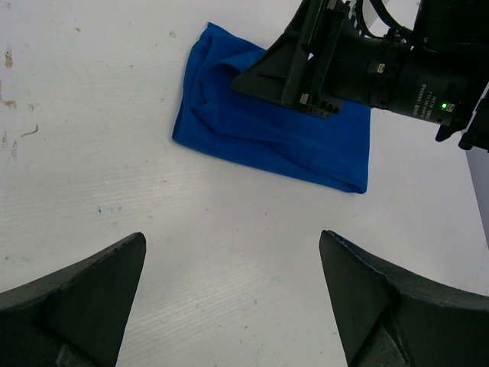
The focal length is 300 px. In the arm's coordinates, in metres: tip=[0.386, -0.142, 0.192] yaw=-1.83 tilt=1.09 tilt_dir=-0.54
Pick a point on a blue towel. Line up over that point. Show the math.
Blue towel: pixel (225, 124)
Where the gripper would land: (156, 236)
Gap right in the image ~ 0.066 m
Gap up in the image ~ 0.127 m
Image right, in the arm's axes = (cos(yaw), sin(yaw)) = (cos(-1.83), sin(-1.83)) = (-0.256, -0.967)
Image up, in the arm's axes = (-sin(yaw), cos(yaw)) = (0.967, -0.256)
Move = gap right * image right + gap up * image up = 0.066 * (-0.256, -0.967) + 0.127 * (0.967, -0.256) = (0.106, -0.096) m
New position = tip + move = (0.386, -0.142) + (0.106, -0.096) = (0.492, -0.238) m
Length of the move = sqrt(0.106**2 + (-0.096)**2) = 0.143 m
Already lined up (within 0.02 m)? 0.143 >= 0.02, so no
